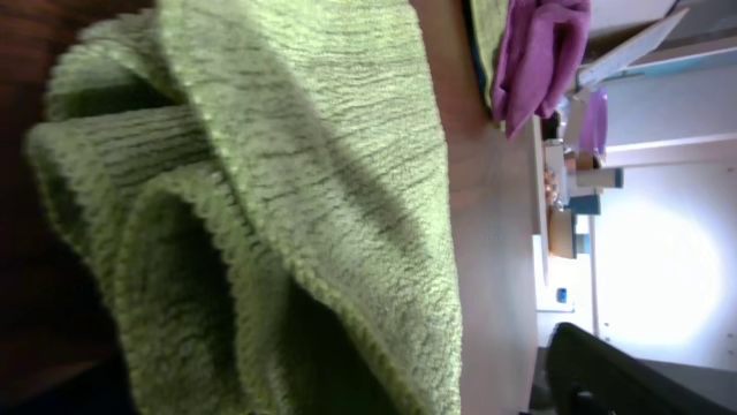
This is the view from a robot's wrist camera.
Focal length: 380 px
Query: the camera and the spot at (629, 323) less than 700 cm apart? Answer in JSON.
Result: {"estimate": true}
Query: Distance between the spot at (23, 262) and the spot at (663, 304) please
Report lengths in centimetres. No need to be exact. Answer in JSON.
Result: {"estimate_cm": 388}
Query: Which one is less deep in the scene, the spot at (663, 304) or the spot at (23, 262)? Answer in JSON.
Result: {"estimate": "spot at (23, 262)"}
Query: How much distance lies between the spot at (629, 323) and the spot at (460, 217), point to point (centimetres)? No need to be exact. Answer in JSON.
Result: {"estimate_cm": 366}
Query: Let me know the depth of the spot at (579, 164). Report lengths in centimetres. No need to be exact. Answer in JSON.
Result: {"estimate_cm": 172}
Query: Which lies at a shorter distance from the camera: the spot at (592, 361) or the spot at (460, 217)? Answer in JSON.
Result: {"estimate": "spot at (592, 361)"}
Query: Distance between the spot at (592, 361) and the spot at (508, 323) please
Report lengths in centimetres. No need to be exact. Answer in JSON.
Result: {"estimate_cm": 52}
